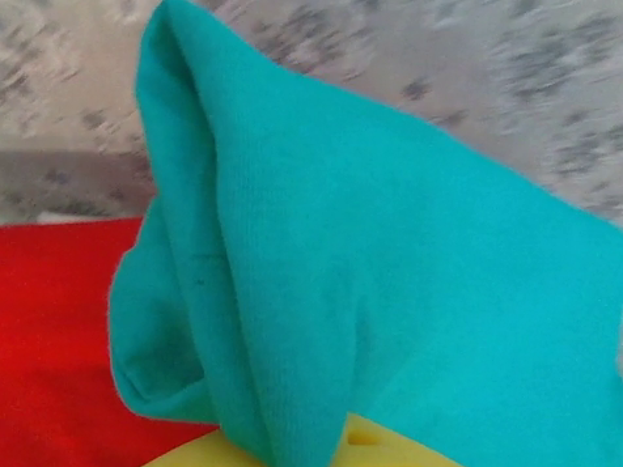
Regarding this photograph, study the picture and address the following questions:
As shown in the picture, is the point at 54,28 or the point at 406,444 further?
the point at 54,28

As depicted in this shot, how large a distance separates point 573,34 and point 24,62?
0.218 meters

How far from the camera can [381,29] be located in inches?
7.89

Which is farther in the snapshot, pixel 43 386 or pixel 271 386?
pixel 43 386

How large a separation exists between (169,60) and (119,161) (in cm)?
17.9

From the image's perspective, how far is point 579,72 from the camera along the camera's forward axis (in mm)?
231

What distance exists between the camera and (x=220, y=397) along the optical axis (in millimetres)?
79

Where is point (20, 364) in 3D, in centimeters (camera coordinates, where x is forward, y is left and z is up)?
(21.7, 12.7, -5.7)

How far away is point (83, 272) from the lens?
0.222m

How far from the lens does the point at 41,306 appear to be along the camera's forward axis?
0.219 meters

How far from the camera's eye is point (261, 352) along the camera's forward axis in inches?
2.98

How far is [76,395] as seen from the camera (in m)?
0.218

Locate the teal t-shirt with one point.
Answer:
[393,317]

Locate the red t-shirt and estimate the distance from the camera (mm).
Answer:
(26,369), 217 mm

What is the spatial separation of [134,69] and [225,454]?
17.4 centimetres

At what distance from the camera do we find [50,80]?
8.06 inches

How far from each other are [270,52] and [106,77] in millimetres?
67

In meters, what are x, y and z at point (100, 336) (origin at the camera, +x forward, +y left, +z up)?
(0.221, 0.093, -0.046)

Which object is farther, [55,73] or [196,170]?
[55,73]
